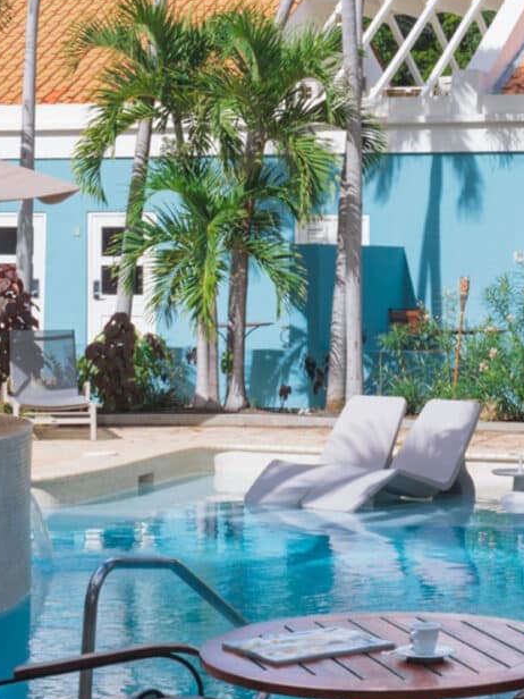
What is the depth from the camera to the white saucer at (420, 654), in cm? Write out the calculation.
Edge pixels: (396, 656), (453, 649)
True size parallel to the image plane ≈ 14.9 cm
Size in pixels = √((453 - 396)² + (656 - 649)²) = 57 px
Focal length ≈ 1670 px
Distance = focal length · true size / size in pixels = 1670 · 14.9 / 57 = 436.5 cm
